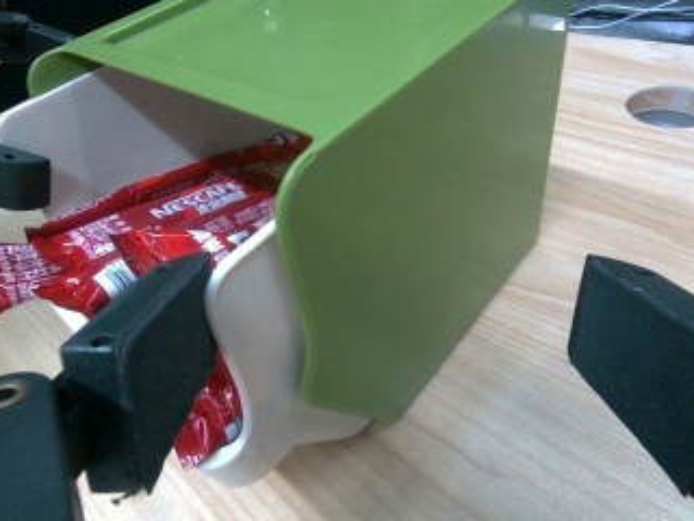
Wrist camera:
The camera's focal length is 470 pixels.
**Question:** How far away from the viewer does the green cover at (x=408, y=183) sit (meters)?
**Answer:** approximately 0.121 meters

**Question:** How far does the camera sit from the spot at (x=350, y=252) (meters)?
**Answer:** approximately 0.114 meters

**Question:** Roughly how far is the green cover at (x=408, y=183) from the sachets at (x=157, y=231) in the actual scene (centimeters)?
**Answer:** approximately 10.3 centimeters

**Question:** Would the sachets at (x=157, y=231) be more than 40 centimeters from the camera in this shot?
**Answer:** no

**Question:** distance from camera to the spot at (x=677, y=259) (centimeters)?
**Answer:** approximately 21.4 centimeters

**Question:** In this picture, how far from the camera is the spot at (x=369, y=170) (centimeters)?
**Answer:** approximately 10.7 centimeters

